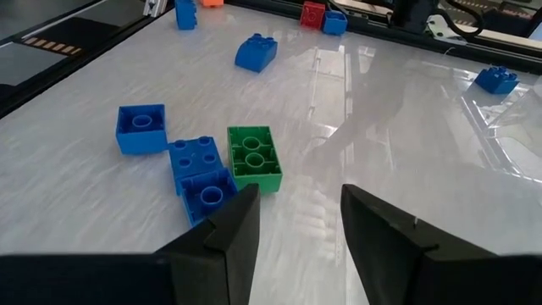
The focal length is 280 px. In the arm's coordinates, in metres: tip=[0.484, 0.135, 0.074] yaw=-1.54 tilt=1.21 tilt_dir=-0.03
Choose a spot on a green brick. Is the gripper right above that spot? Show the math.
Green brick: pixel (253, 158)
Where the gripper would land: (270, 276)
Error right in the picture ≈ -0.015 m
Error up in the picture ≈ 0.066 m
Picture right, in the arm's axes = (cos(yaw), sin(yaw)) = (cos(-1.54), sin(-1.54)) = (0.031, -1.000)
Picture up, in the arm's axes = (-sin(yaw), cos(yaw)) = (1.000, 0.031)
Move = error right · picture right + error up · picture up = -0.015 · (0.031, -1.000) + 0.066 · (1.000, 0.031) = (0.066, 0.017) m
Target = tip + move = (0.484, 0.135) + (0.066, 0.017) = (0.550, 0.152) m
Length of the move = √(0.066² + 0.017²) = 0.068 m
Lined up (within 0.02 m)? 0.068 ≥ 0.02, so no
